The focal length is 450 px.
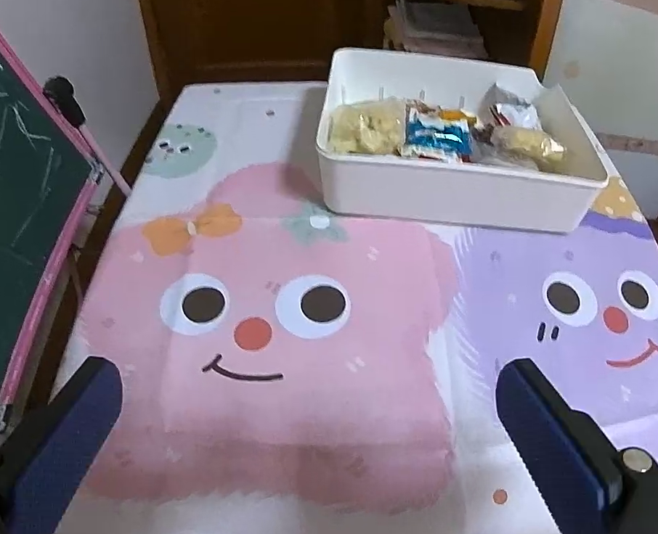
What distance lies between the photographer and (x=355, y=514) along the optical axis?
295 mm

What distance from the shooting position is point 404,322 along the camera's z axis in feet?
1.314

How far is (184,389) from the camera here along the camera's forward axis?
355mm

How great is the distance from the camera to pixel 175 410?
34.3cm

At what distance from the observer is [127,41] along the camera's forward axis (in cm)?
133.9

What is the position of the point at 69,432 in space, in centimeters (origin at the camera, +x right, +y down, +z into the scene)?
(-5.5, 3.7, 8.0)

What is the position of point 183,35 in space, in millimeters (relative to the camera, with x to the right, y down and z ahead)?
(-568, -908, 1525)

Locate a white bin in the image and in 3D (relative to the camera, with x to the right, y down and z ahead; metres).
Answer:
(452, 198), at (0.126, -0.068, 0.439)

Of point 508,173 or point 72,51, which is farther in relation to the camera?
point 72,51

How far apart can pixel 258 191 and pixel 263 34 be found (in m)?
1.320

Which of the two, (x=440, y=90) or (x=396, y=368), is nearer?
(x=396, y=368)

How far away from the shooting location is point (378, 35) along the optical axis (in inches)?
59.49

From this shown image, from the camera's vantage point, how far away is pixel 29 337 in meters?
0.526

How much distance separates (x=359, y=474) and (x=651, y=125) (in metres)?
1.385

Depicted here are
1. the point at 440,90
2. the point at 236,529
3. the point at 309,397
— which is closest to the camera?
the point at 236,529

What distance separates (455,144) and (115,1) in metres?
1.359

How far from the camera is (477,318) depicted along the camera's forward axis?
402 mm

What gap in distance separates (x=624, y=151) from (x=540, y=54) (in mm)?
514
